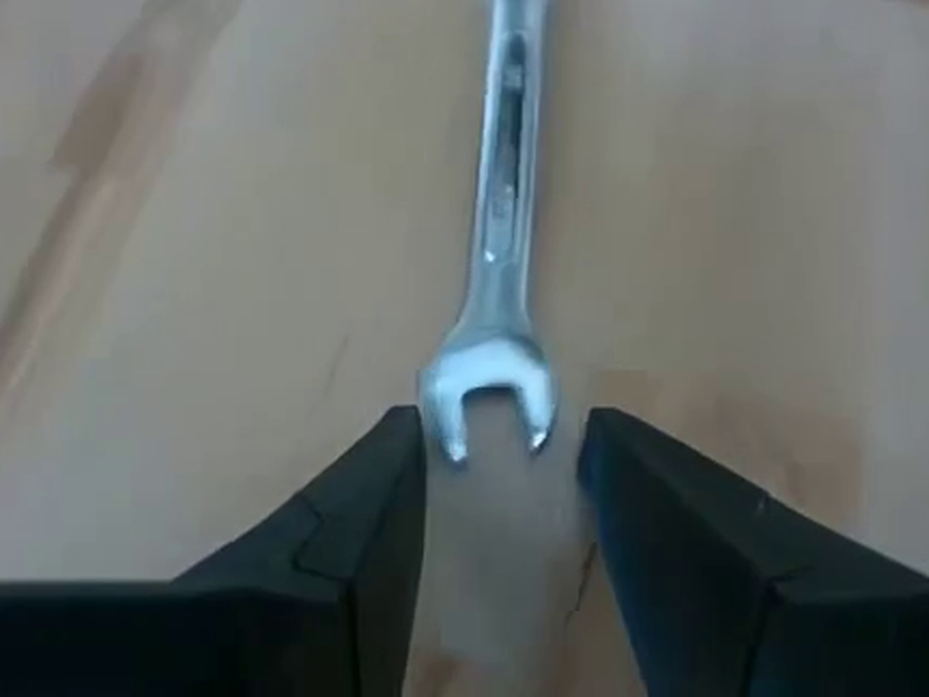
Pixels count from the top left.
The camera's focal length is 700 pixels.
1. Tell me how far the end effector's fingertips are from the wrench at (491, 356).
approx. 1.3cm
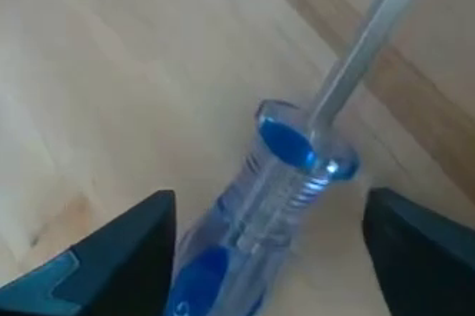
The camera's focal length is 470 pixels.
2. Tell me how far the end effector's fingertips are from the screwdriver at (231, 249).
approx. 2.1cm
